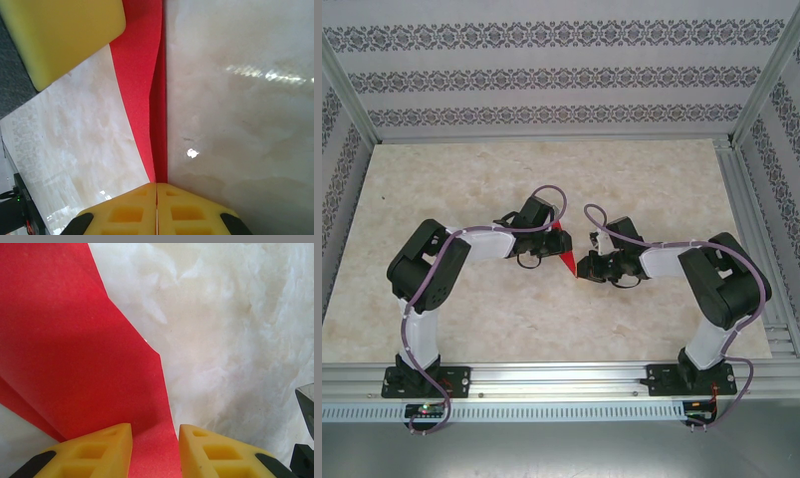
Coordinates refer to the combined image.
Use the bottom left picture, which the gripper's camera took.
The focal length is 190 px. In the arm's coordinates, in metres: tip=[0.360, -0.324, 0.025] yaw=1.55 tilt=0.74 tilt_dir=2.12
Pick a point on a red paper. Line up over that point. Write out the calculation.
Red paper: pixel (74, 351)
Spot straight below the gripper: (146, 427)
Error right in the picture ≈ -0.034 m
Error up in the picture ≈ 0.039 m
Picture right, in the arm's axes = (cos(yaw), sin(yaw)) = (cos(1.55), sin(1.55)) = (0.021, 1.000)
Picture up, in the arm's axes = (-sin(yaw), cos(yaw)) = (-1.000, 0.021)
Move = error right · picture right + error up · picture up = -0.034 · (0.021, 1.000) + 0.039 · (-1.000, 0.021) = (-0.040, -0.033) m
Goal = tip + move = (0.360, -0.324) + (-0.040, -0.033) = (0.320, -0.357) m
Length of the move = √((-0.040)² + (-0.033)²) = 0.052 m
Already lined up (within 0.02 m)? 0.052 ≥ 0.02, so no
